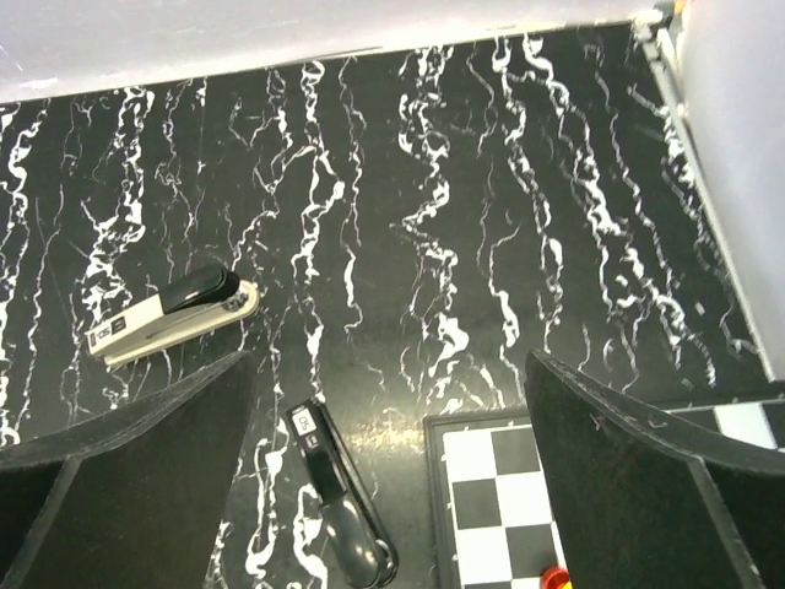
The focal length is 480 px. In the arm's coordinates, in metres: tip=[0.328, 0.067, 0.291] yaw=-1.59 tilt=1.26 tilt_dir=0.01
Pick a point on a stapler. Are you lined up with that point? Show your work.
Stapler: at (209, 300)
Where the gripper would land, going straight down: (420, 450)
Error right in the image ≈ -0.177 m
Error up in the image ≈ 0.122 m
Image right, in the arm's axes = (cos(yaw), sin(yaw)) = (cos(-1.59), sin(-1.59)) = (-0.019, -1.000)
Image up, in the arm's axes = (-sin(yaw), cos(yaw)) = (1.000, -0.019)
Move = error right · image right + error up · image up = -0.177 · (-0.019, -1.000) + 0.122 · (1.000, -0.019) = (0.125, 0.175) m
New position = tip + move = (0.328, 0.067) + (0.125, 0.175) = (0.453, 0.242) m
Distance to move = √(0.125² + 0.175²) = 0.215 m
Lined up (within 0.02 m)? 0.215 ≥ 0.02, so no
